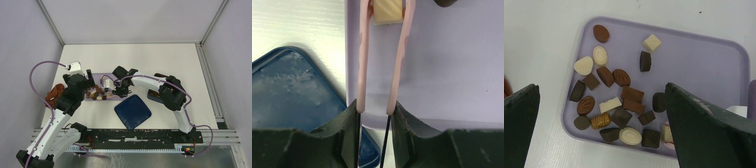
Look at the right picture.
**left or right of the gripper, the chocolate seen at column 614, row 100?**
Right, as far as I can tell.

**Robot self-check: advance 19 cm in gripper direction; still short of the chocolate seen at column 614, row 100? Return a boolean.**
False

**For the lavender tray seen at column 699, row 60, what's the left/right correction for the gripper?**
17.6 cm to the right.

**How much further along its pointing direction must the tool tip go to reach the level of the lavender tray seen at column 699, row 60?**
Still 16.8 cm.

